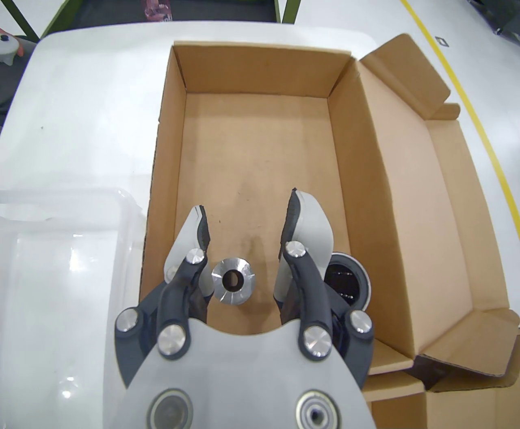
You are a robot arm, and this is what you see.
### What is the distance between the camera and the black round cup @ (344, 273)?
About 157 millimeters

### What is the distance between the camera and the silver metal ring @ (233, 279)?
About 167 millimeters

